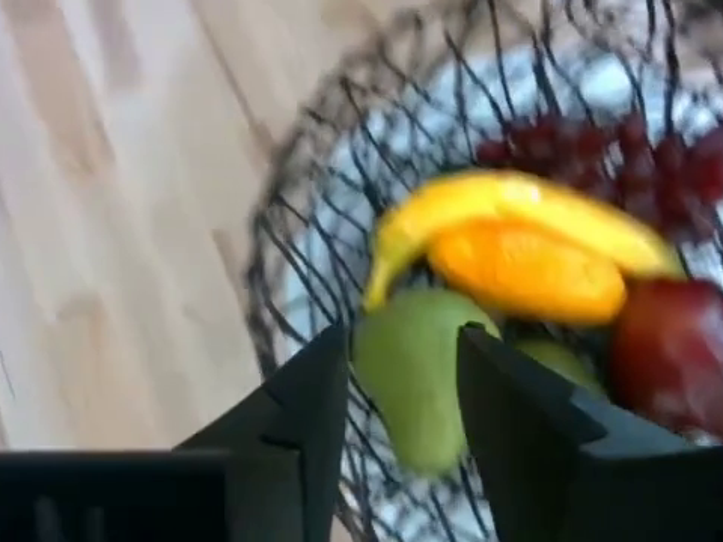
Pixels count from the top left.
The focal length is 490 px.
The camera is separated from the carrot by 26.7 centimeters.
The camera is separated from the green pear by 23.7 centimeters.
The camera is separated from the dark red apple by 24.6 centimeters.
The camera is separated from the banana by 27.8 centimeters.
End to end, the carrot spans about 11.2 centimeters.
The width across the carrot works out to 4.8 centimeters.
